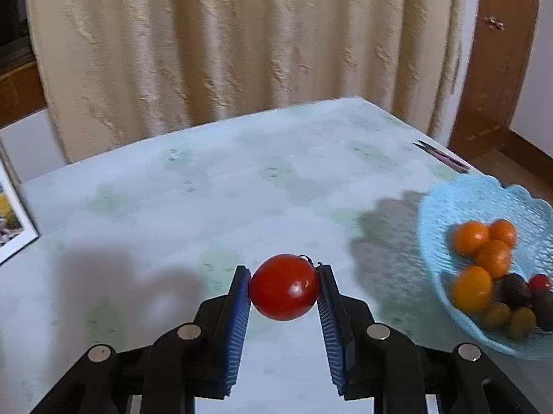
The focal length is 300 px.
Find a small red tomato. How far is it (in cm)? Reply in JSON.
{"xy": [285, 286], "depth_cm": 11.0}
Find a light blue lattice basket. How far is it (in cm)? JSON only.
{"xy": [542, 246], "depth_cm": 24.6}
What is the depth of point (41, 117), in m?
0.518
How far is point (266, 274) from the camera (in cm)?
11.4
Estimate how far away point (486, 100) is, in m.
1.469
